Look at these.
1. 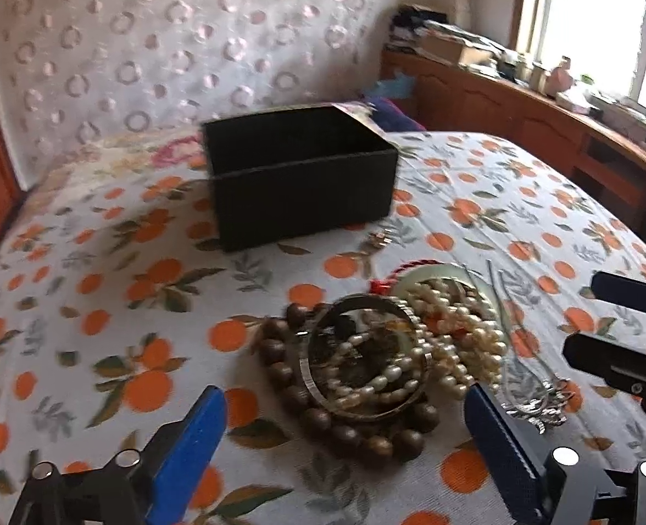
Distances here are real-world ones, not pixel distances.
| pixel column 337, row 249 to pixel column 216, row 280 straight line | 8.2 cm. |
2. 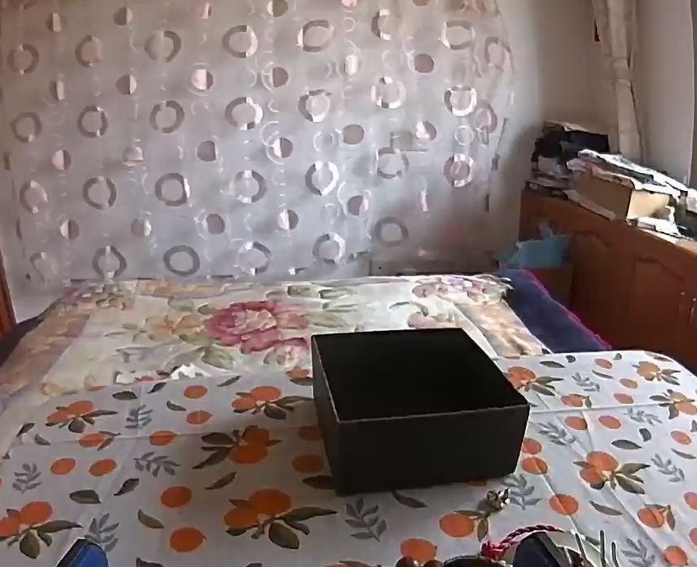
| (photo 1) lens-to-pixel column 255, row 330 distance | 17.6 cm. |
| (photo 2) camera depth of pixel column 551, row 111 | 226.5 cm. |
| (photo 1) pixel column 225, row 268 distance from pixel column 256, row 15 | 203.3 cm. |
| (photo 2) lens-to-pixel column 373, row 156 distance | 219.7 cm. |
